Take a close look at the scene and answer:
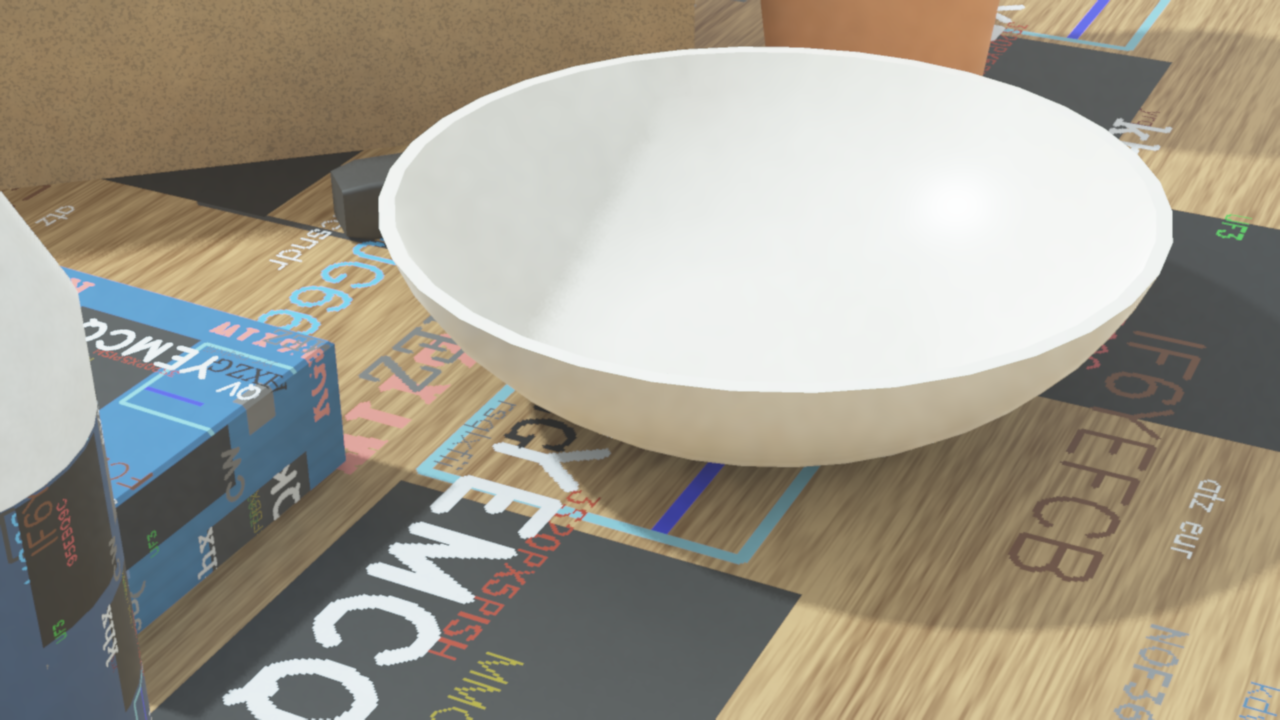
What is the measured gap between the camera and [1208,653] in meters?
0.321

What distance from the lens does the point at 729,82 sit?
1.467 feet

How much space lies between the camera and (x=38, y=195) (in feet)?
1.558

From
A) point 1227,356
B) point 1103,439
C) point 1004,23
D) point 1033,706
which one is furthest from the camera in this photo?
point 1004,23

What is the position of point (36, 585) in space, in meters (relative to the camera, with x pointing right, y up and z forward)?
(-0.069, -0.026, 0.224)

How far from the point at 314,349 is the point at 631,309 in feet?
0.274

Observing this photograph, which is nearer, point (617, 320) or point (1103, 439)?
point (1103, 439)

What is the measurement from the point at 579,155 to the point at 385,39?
0.253ft

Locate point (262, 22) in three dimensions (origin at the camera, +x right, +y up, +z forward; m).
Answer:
(-0.091, 0.082, 0.474)

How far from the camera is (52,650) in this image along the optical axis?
230mm

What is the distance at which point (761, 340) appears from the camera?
0.403 metres

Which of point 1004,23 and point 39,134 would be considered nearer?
point 39,134

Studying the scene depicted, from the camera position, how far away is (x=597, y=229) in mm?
431

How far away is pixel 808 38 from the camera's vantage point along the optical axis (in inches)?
19.85

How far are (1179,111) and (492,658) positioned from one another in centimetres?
28.0

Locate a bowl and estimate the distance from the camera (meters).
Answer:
(774,248), 0.437 meters

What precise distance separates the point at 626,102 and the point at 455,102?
0.232 ft

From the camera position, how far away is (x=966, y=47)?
0.506m
